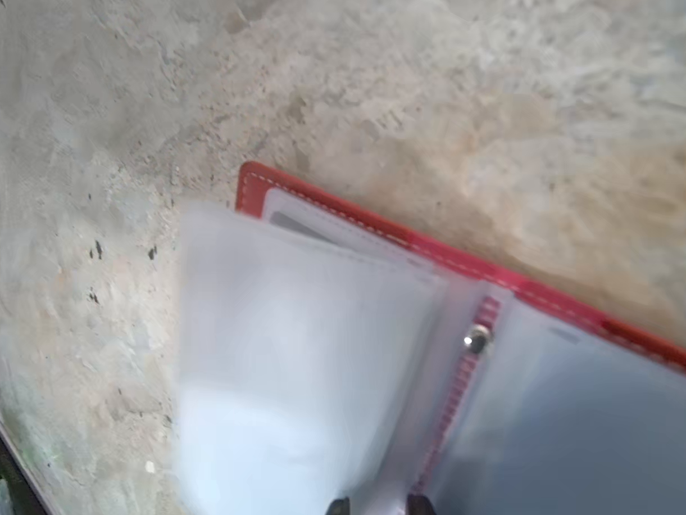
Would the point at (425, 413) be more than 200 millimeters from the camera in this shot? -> Nope.
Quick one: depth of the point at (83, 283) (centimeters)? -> Approximately 21.0 centimeters.
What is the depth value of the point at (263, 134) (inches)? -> Approximately 4.9 inches.
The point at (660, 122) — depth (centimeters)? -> Depth: 6.4 centimeters.
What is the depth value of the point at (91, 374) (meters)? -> That's 0.219 meters.
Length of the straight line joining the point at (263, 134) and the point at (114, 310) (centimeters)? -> 12.7 centimeters
